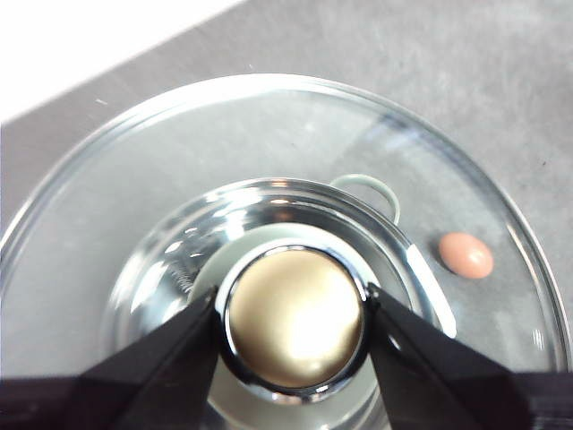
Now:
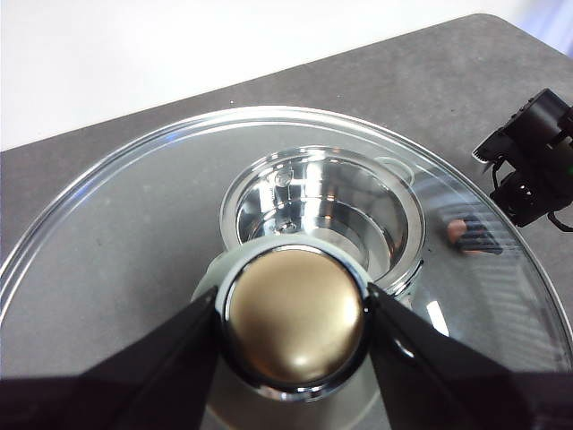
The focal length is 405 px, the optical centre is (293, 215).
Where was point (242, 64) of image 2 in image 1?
[103, 42]
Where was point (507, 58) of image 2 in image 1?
out of view
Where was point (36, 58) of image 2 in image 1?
out of view
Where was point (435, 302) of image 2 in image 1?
hidden
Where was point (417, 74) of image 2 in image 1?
[346, 18]
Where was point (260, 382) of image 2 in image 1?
moved
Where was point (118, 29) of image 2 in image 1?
out of view
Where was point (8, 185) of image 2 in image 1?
out of view
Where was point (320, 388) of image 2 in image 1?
moved
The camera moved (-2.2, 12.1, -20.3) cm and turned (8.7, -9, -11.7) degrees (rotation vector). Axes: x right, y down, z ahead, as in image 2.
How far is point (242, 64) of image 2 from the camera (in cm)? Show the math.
Match in image 1: (103, 42)
Lens distortion: small
Without the rotation = (103, 42) rotated by (-8.7, 9, 11.7) degrees = (212, 92)
Shift in x = 212 - 242 = -30 px
Pixels from centre = 212 - 293 = -81 px
Depth = (focal length · move right - pixels from centre · move ahead) / shift = (405 · (-2.2) - (-81) · (-20.3)) / (-30) = (-891 - 1644.3) / (-30) = -2535.3 / (-30) = 84.5 cm
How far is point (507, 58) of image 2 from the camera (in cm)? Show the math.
Match in image 1: out of view, so can't triangulate
Depth ≈ 93.9 cm
